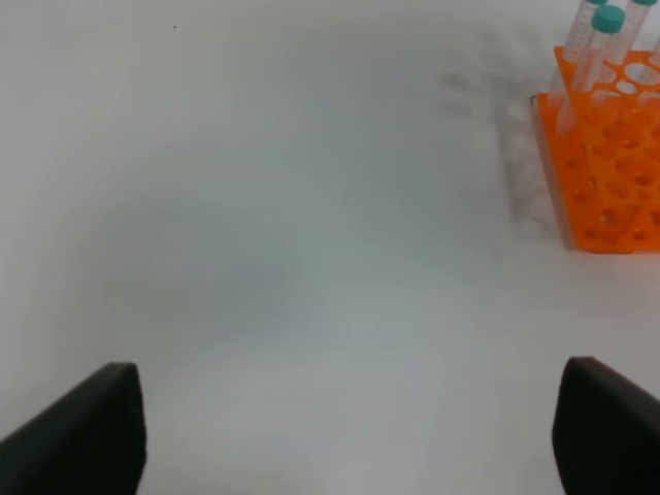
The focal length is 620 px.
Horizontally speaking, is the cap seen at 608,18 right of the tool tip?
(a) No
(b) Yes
(b) Yes
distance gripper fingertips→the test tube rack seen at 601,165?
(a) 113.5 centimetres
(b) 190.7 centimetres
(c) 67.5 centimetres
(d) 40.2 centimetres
(d) 40.2 centimetres
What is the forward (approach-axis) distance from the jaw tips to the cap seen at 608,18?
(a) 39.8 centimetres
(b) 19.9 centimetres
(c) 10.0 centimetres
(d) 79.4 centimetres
(a) 39.8 centimetres
